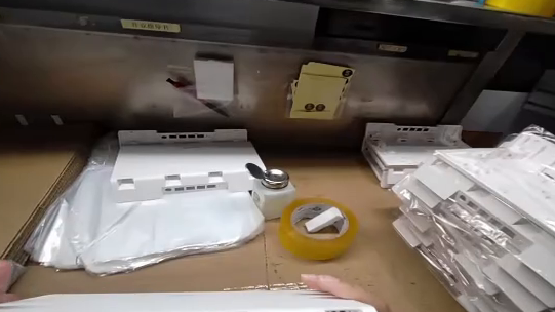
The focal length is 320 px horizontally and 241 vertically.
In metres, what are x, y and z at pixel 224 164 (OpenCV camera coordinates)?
(-0.086, 0.020, 0.550)

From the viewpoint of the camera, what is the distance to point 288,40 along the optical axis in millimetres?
593

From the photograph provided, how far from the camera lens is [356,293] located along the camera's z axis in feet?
0.70

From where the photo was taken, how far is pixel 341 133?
692mm

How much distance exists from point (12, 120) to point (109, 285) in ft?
1.44

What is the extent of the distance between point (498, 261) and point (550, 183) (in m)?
0.14

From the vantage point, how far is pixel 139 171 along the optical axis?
513 millimetres

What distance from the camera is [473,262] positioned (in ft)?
1.14

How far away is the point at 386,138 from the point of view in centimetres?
65.2

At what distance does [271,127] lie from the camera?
659mm

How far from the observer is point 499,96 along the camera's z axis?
0.77 m

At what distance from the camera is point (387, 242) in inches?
18.89

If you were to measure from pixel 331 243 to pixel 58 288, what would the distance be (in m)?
0.33

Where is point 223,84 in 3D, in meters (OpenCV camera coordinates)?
(-0.087, -0.157, 0.548)

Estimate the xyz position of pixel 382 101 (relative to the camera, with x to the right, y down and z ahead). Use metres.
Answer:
(0.216, -0.146, 0.641)

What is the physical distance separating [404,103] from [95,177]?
592mm
